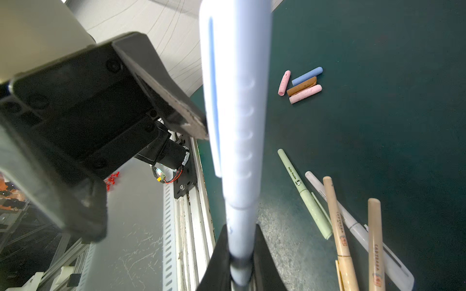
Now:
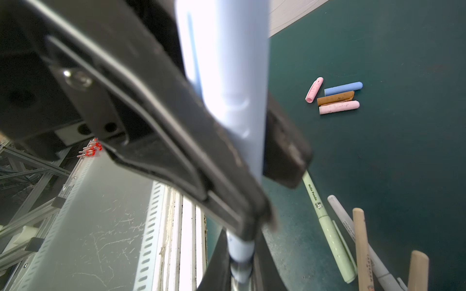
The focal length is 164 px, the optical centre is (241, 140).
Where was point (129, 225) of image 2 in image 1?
[149, 242]
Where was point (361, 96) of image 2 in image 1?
[323, 79]
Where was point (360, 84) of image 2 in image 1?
[320, 69]
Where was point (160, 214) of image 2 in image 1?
[173, 225]
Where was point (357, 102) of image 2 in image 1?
[319, 86]
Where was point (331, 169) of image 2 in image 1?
[306, 149]
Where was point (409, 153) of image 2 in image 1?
[365, 119]
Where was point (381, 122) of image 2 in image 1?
[341, 98]
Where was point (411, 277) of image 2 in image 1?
[369, 219]
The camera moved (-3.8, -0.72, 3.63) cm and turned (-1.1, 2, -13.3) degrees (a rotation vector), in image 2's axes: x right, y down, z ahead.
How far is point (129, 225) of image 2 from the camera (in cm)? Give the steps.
In image 1: (149, 242)
Lens distortion: small, but non-square pixels can throw off triangulation
Estimated depth ≈ 34.3 cm
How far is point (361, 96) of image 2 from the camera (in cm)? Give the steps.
In image 1: (323, 79)
Lens distortion: small
Without the rotation = (323, 79) rotated by (1.1, -2, 13.3) degrees = (328, 96)
Disparity in x = 328 - 361 = -33 px
Pixels from centre = 328 - 241 = 87 px
Depth = (focal length · move right - pixels from centre · move ahead) / disparity = (164 · (-3.8) - 87 · 3.63) / (-33) = (-623.2 - 315.81) / (-33) = -939.01 / (-33) = 28.5 cm
